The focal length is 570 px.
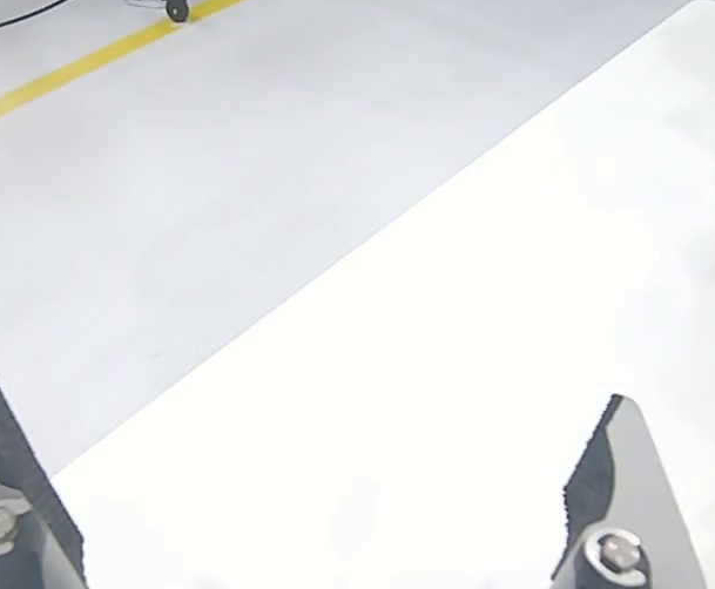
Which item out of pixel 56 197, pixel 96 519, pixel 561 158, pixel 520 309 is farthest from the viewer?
pixel 56 197

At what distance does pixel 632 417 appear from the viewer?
0.366 ft

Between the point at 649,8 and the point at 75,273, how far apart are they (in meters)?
2.033

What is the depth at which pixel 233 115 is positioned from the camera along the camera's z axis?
158.4 centimetres

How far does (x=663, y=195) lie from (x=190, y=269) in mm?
965

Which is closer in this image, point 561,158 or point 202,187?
point 561,158

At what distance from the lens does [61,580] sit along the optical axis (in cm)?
7.6

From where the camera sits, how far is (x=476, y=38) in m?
1.880

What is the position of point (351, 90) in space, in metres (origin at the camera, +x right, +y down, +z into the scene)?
(-0.019, -0.569, 1.667)

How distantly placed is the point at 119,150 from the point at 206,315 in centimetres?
63.1

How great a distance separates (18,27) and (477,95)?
1561 millimetres

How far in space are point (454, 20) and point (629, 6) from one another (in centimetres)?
62.6

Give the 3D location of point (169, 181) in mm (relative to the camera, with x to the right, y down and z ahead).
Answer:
(-460, -277, 1395)

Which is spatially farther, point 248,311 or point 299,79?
point 299,79

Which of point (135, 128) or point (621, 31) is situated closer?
point (135, 128)

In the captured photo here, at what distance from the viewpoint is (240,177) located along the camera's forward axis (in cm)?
140.6

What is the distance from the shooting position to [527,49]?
183.8cm

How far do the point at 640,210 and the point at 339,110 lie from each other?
1.296 m

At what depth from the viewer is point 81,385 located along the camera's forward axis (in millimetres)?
1002

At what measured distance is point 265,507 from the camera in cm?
25.4

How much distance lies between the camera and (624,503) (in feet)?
0.301

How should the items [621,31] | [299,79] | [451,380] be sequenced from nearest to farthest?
[451,380] → [299,79] → [621,31]

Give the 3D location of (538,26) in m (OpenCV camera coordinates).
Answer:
(0.577, -0.854, 1.943)
